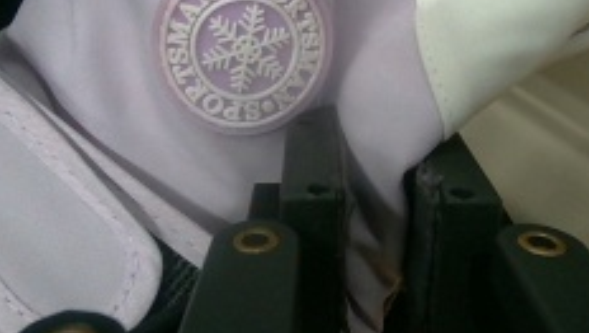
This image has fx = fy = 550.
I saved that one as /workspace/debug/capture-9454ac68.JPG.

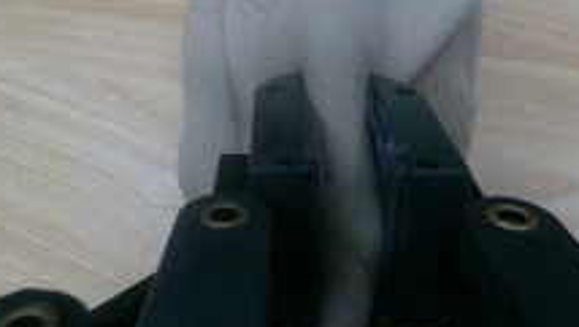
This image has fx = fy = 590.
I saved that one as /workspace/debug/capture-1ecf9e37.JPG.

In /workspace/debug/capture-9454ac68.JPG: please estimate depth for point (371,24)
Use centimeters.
8.8 cm

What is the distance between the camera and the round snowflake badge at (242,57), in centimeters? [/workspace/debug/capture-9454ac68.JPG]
8.5 cm

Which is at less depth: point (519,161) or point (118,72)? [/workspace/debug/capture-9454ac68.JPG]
Point (118,72)

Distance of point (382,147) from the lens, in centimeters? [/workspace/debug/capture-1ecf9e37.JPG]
9.0 cm

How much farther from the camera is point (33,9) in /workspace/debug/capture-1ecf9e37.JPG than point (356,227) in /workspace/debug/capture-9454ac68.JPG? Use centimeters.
18.5 cm

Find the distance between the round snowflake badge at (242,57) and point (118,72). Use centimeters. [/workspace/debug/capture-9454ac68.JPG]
2.0 cm

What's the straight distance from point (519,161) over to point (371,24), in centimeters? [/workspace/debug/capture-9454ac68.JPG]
18.5 cm

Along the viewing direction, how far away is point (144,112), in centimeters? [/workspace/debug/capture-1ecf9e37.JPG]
23.9 cm

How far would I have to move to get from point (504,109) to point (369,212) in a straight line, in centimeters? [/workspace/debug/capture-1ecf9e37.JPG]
14.3 cm

